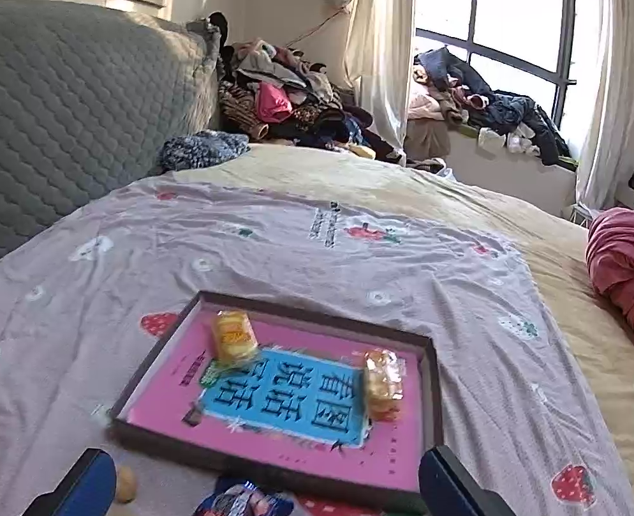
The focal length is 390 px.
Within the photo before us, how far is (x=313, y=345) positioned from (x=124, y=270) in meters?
0.327

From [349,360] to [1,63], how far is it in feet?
2.956

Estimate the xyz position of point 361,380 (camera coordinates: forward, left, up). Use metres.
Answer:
(0.429, -0.052, -0.137)

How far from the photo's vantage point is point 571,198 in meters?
2.586

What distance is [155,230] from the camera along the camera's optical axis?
70.3 cm

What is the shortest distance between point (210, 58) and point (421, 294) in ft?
4.873

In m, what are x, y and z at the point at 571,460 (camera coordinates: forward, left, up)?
(0.341, -0.308, -0.210)

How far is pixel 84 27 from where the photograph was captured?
2.693 feet

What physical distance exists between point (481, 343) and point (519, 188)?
261.2 centimetres

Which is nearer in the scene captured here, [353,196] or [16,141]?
[16,141]

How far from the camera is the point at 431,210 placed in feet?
3.692

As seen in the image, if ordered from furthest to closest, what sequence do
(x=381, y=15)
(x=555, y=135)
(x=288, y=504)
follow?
1. (x=555, y=135)
2. (x=381, y=15)
3. (x=288, y=504)

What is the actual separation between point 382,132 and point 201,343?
223.5 centimetres

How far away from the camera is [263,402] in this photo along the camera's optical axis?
378 millimetres

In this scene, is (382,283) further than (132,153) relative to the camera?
No

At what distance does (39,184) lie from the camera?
0.725 m

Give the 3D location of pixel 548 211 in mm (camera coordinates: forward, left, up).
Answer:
(2684, -1806, 448)

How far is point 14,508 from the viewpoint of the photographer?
202 mm

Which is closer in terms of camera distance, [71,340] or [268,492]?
[268,492]

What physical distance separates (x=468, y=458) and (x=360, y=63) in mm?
2541

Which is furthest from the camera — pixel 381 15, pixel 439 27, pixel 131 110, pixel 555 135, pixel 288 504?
pixel 439 27

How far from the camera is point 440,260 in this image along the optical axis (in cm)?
74.7

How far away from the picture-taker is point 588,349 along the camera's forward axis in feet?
1.897
